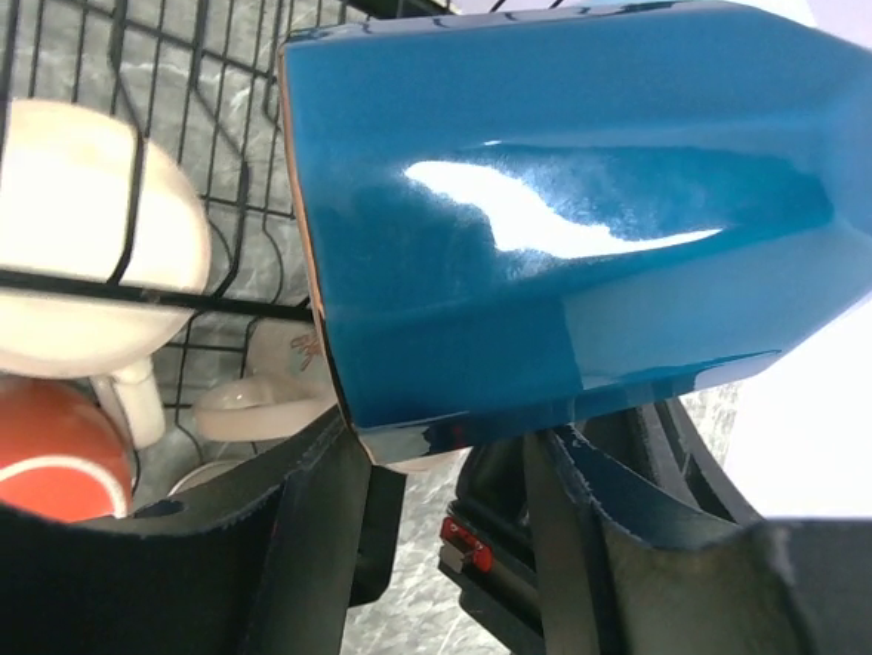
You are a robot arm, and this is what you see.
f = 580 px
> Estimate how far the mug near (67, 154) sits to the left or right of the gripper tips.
Estimate: 5.6 inches to the left.
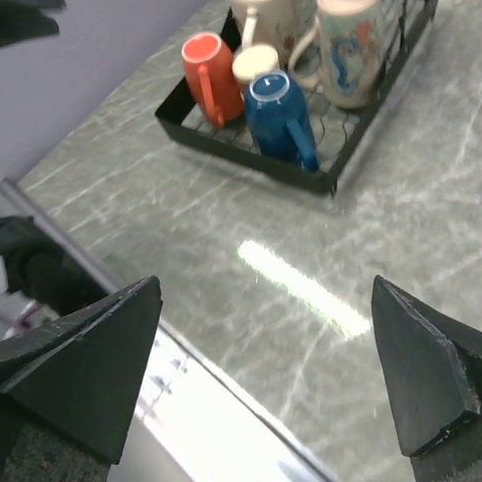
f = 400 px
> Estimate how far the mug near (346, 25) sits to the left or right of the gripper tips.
Estimate: 3.2 inches to the right.
